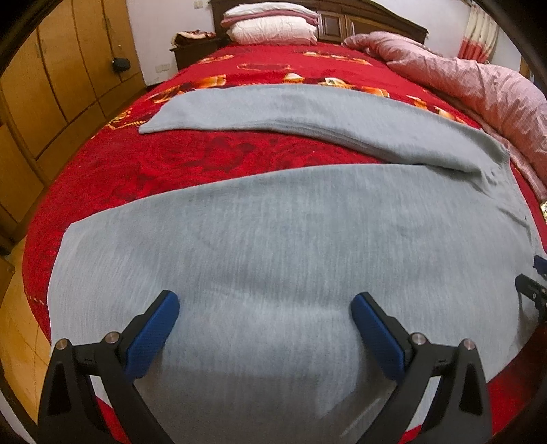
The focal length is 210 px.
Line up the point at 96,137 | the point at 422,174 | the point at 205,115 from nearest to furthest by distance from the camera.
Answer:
the point at 422,174 → the point at 205,115 → the point at 96,137

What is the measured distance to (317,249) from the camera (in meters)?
0.106

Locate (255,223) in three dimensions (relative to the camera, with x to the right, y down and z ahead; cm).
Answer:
(-0.5, -0.5, 11.4)

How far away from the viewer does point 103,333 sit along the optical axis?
0.289 feet

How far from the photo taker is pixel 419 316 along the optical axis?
0.274ft

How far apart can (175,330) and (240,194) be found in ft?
0.274

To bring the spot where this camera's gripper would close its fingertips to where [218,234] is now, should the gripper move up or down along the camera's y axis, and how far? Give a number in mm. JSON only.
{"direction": "up", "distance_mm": 34}

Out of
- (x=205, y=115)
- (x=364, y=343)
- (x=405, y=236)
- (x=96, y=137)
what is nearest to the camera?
(x=364, y=343)

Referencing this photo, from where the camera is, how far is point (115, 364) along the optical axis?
0.155 feet

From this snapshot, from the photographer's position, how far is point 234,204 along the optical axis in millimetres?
119

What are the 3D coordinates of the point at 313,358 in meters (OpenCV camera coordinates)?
(0.022, 0.056, 0.080)

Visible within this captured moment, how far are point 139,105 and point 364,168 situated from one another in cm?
40.2

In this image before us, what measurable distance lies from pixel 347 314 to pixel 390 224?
0.202 ft

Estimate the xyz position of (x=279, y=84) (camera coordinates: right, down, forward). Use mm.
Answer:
(23, -231, 264)

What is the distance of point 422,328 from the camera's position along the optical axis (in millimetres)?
80

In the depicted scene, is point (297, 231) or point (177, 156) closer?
point (297, 231)

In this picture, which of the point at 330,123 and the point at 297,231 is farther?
the point at 330,123

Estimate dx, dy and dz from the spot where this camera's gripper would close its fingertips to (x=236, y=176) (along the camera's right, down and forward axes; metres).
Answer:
(-0.020, -0.076, 0.016)

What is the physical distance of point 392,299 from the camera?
3.56 inches

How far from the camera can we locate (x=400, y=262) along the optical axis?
100mm

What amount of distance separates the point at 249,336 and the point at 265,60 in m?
0.727

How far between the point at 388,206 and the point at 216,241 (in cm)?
10.8

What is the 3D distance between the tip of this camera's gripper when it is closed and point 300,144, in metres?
0.119

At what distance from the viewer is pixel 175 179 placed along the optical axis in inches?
5.88

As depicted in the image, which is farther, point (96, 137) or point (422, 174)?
point (96, 137)

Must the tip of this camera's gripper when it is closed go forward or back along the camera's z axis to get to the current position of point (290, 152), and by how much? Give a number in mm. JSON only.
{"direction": "forward", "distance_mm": 27}

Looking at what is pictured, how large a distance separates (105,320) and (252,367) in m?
0.093
